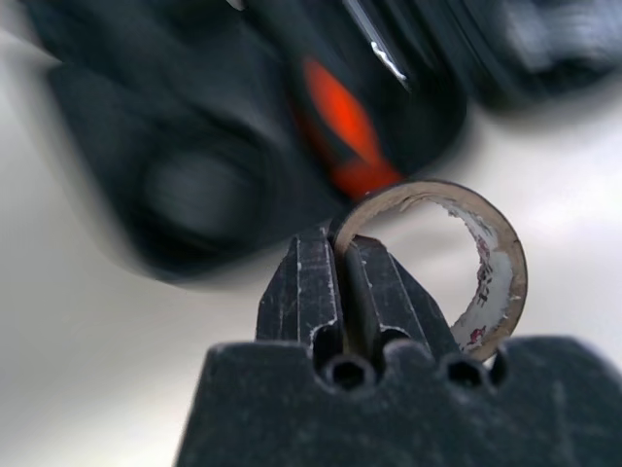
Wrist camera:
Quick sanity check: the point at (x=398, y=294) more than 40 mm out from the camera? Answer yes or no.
Yes
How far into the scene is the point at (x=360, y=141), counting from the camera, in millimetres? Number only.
134
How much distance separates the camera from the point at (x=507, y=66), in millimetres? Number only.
135
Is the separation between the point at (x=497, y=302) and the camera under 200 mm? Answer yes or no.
Yes
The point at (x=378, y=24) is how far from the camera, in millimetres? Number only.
136
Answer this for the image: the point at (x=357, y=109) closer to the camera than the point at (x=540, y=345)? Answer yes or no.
No
